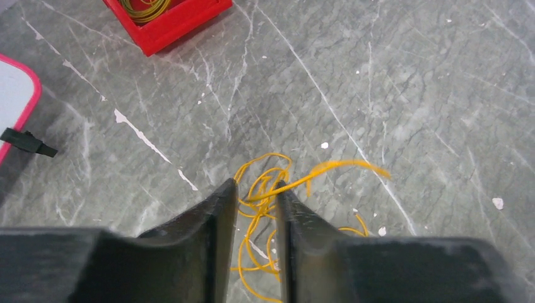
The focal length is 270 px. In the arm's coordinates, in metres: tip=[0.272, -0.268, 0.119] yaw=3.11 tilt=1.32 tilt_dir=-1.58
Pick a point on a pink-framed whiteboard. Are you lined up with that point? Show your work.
Pink-framed whiteboard: pixel (21, 88)
Spot straight below the gripper: (270, 222)
Offset right in the image ~ -0.239 m
Offset up in the image ~ 0.119 m
Image right, in the arm's axes = (cos(yaw), sin(yaw)) = (cos(3.11), sin(3.11)) = (-1.000, 0.032)
Image up, in the arm's axes = (-sin(yaw), cos(yaw)) = (-0.032, -1.000)
Move = offset right * image right + offset up * image up = -0.239 * (-1.000, 0.032) + 0.119 * (-0.032, -1.000) = (0.235, -0.127) m
Target = tip + move = (0.272, -0.268) + (0.235, -0.127) = (0.507, -0.395) m
Distance to move = sqrt(0.235**2 + (-0.127)**2) = 0.267 m
Lined up (within 0.02 m)? 0.267 >= 0.02, so no
